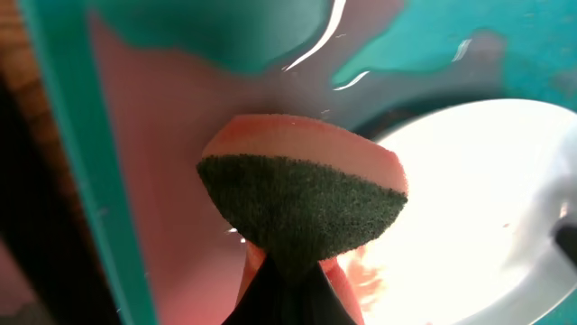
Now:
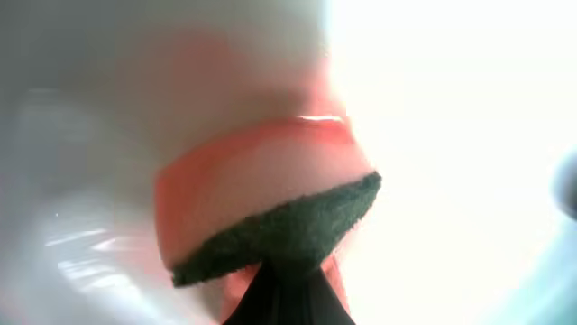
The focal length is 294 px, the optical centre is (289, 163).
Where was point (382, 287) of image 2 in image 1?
[379, 305]
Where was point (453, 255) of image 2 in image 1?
[424, 296]
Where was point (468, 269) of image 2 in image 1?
[429, 308]
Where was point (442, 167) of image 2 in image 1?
[432, 243]
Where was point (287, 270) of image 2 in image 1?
on the gripper
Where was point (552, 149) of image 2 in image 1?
[487, 249]
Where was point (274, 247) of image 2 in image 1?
moved
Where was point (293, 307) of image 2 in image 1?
on the gripper
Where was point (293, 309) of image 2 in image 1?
on the gripper
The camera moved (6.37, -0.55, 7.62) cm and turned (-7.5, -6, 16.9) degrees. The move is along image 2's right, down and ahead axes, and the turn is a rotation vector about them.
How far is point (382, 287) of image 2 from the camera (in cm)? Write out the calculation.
Match in image 1: (379, 305)
Lens distortion: small
Corrected for the turn = (379, 305) rotated by (7.5, 6, -16.9) degrees = (441, 230)
Parallax in x = 441 - 382 = 59 px
Pixels from centre = 441 - 289 = 152 px
Depth = (focal length · move right - pixels from centre · move ahead) / parallax = (294 · 6.37 - 152 · 7.62) / 59 = (1872.78 - 1158.24) / 59 = 714.54 / 59 = 12.1 cm
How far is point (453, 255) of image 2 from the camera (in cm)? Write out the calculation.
Match in image 1: (424, 296)
Lens distortion: small
Corrected for the turn = (424, 296) rotated by (7.5, 6, -16.9) degrees = (485, 210)
Parallax in y = 210 - 255 = -45 px
Pixels from centre = 210 - 163 = 47 px
Depth = (focal length · move down - pixels from centre · move ahead) / parallax = (294 · (-0.55) - 47 · 7.62) / (-45) = (-161.7 - 358.14) / (-45) = -519.84 / (-45) = 11.6 cm
